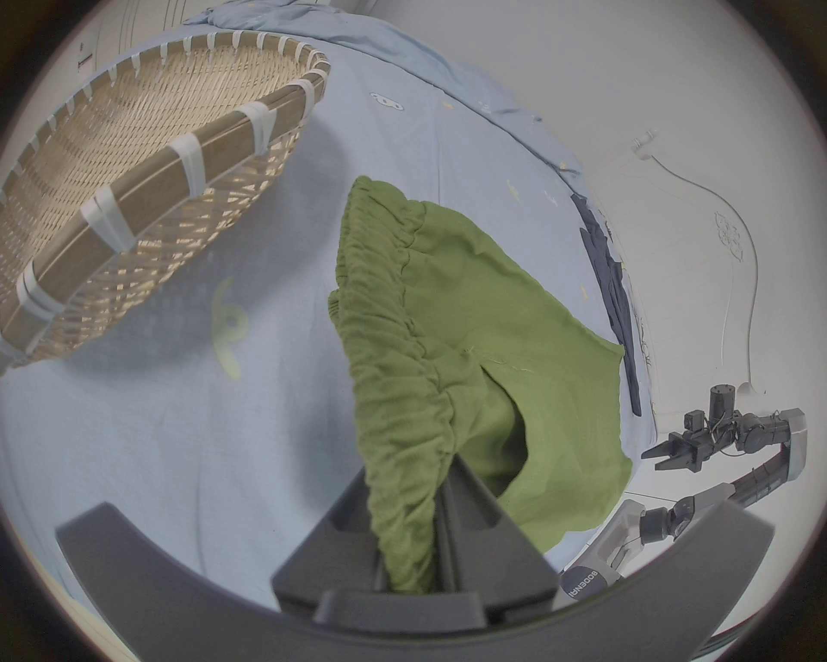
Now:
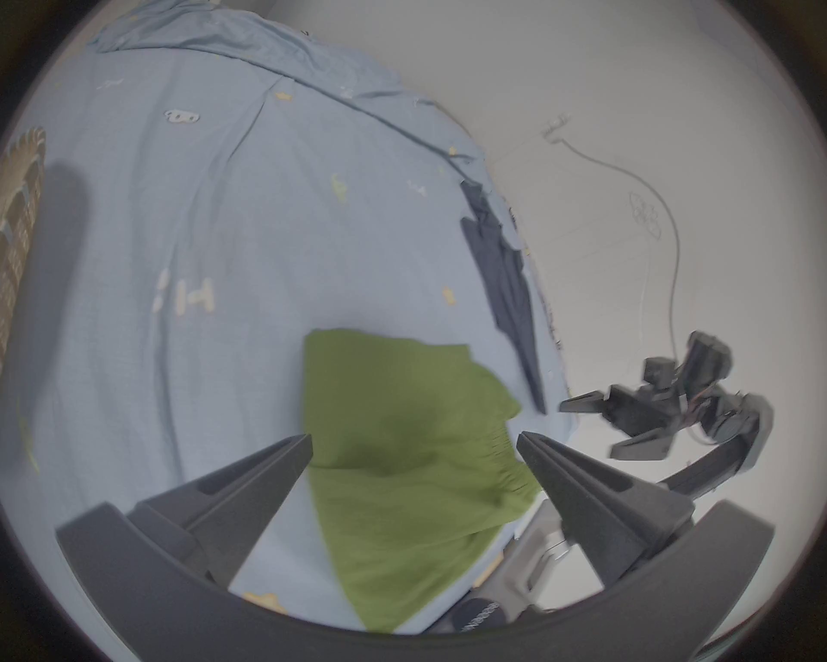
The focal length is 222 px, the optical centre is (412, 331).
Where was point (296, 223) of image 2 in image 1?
[503, 213]
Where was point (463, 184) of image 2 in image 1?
[573, 197]
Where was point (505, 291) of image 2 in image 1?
[614, 298]
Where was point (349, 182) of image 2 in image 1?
[516, 188]
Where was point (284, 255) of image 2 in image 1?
[504, 234]
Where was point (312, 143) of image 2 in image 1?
[485, 151]
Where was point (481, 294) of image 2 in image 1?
[600, 296]
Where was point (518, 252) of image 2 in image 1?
[618, 265]
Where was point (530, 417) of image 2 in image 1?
[629, 414]
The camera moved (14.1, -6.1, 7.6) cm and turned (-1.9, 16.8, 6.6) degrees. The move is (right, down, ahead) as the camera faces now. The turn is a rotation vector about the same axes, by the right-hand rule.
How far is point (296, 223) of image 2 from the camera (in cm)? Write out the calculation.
In image 1: (503, 213)
Lens distortion: too large to triangulate
Depth ≈ 20.1 cm
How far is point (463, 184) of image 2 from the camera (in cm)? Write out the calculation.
In image 1: (573, 197)
Lens distortion: too large to triangulate
Depth ≈ 61.9 cm
